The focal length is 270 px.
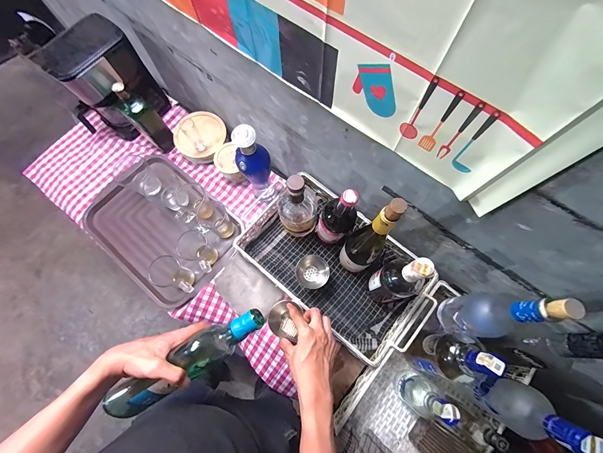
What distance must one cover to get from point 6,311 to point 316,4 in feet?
6.203

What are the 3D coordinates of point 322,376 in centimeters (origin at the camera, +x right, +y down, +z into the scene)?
(3.4, 24.3, 44.0)

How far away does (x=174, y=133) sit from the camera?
83.3 centimetres

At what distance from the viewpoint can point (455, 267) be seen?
0.569 m

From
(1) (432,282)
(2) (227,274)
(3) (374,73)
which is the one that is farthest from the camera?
(2) (227,274)

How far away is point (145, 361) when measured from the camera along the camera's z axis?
38.8 centimetres

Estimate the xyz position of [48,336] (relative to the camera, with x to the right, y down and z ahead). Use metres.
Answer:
(-1.214, 0.528, 1.305)

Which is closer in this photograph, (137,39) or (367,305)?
(367,305)

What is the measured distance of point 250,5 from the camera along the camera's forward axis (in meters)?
0.400

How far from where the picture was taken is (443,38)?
260mm

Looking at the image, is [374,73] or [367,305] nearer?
[374,73]

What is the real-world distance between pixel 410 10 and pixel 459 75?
0.079 meters

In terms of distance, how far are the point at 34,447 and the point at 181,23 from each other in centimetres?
71.9

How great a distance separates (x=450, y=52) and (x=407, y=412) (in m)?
0.666

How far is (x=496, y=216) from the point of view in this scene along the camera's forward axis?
38.5 cm

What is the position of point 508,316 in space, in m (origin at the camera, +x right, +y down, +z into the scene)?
(0.330, 0.144, 0.433)

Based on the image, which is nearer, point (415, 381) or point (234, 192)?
point (415, 381)

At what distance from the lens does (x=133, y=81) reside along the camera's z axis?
2.681 feet

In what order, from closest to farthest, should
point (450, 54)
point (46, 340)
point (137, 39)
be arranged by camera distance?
point (450, 54) < point (137, 39) < point (46, 340)

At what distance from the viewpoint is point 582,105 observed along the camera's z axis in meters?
0.223

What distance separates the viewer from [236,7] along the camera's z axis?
0.417m

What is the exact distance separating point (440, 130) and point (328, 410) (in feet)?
1.404

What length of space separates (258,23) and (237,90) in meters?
0.219
